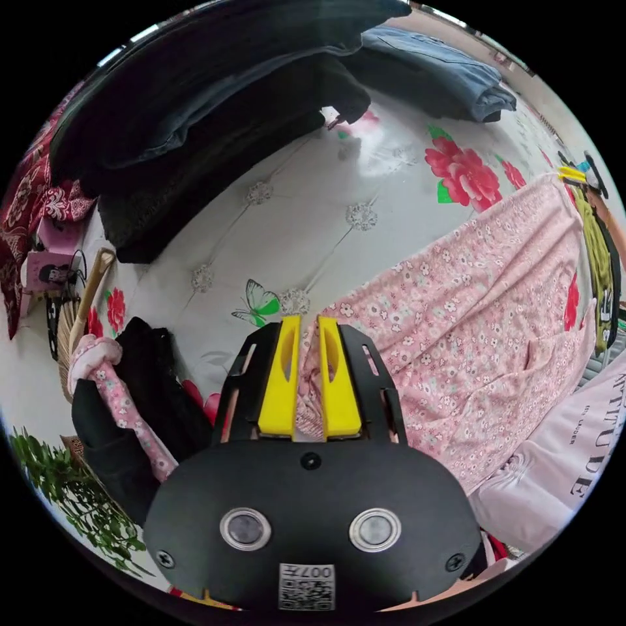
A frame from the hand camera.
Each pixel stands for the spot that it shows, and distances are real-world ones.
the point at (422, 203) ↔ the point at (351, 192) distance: 0.079 m
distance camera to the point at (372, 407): 0.067 m
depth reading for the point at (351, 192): 0.160 m
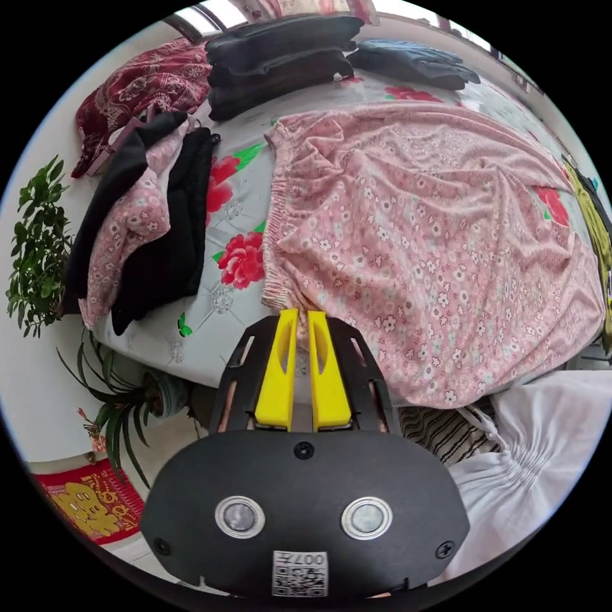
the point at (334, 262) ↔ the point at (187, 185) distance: 0.250 m
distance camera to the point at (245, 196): 0.212 m
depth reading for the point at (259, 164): 0.212 m
